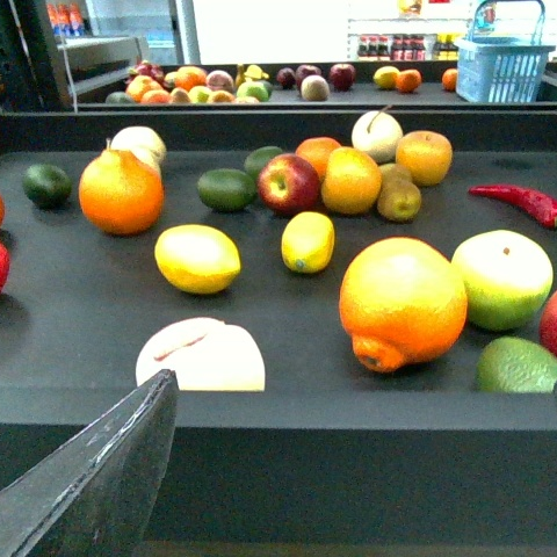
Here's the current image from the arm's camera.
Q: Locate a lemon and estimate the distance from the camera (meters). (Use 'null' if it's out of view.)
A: x=197, y=258, 0.42 m
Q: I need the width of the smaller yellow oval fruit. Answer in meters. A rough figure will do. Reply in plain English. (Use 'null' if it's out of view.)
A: Something like 0.06 m.
